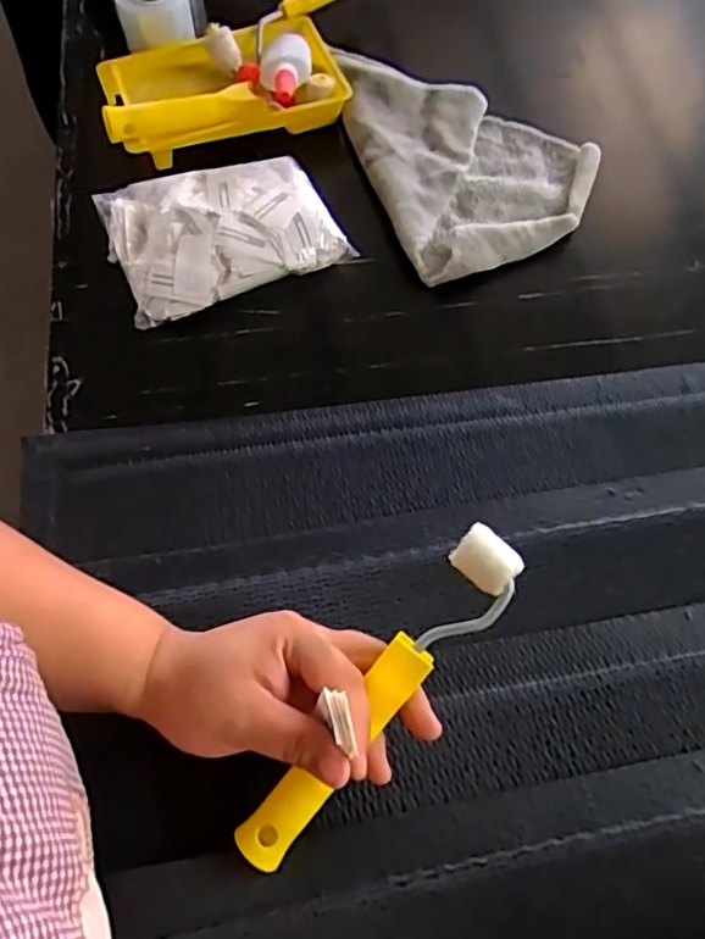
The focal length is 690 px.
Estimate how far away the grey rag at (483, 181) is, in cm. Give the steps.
Edge pixels: (354, 151), (601, 151)
Actual size ≈ 21.6 cm
Size in pixels = 601 − 354 = 247 px
Distance from the camera = focal length × actual size / size in pixels = 690 × 21.6 / 247 = 60.3 cm
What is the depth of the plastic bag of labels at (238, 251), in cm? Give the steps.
Edge pixels: (108, 260), (316, 189)
Actual size ≈ 17.6 cm
Size in pixels = √((316 − 108)² + (260 − 189)²) = 220 px
Distance from the camera = focal length × actual size / size in pixels = 690 × 17.6 / 220 = 55.2 cm
